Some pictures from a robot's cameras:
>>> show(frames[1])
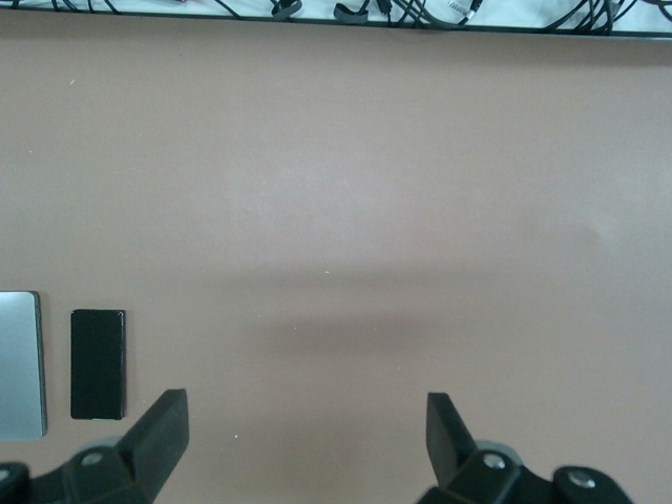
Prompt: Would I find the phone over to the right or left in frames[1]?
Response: Left.

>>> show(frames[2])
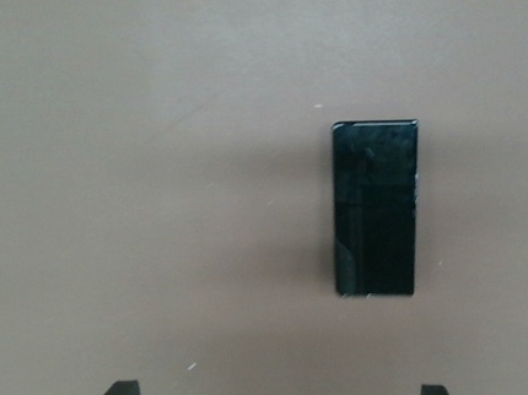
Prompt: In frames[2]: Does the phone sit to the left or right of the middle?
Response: Right.

